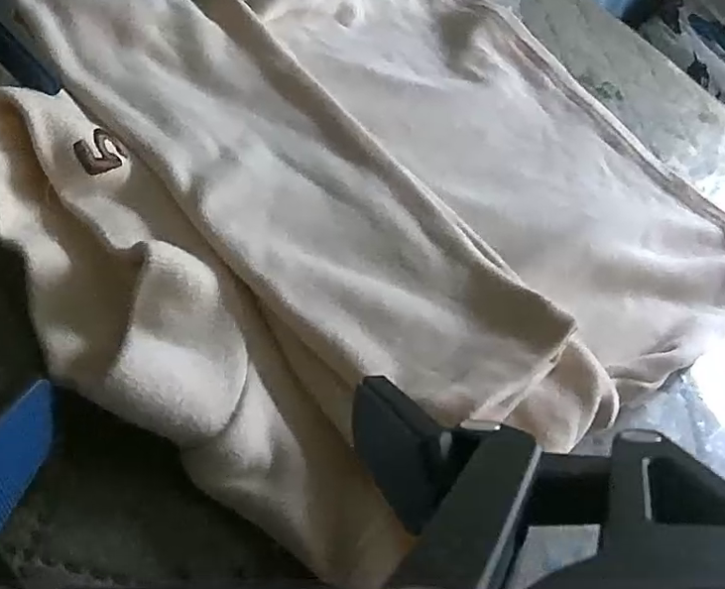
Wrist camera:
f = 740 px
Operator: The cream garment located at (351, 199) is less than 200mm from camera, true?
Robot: nope
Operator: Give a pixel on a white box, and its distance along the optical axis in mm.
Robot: no white box in this image
